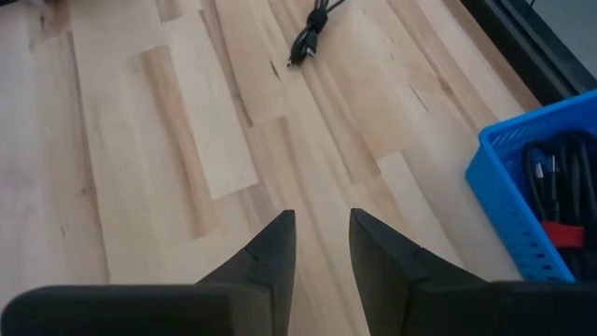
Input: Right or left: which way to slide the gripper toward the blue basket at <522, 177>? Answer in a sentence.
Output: From the hand's current position, the blue basket at <522, 177> is to the right.
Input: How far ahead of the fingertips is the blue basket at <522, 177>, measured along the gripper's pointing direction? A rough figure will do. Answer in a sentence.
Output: Looking down the gripper's axis, the fingertips are behind the blue basket at <522, 177> by 12 centimeters.
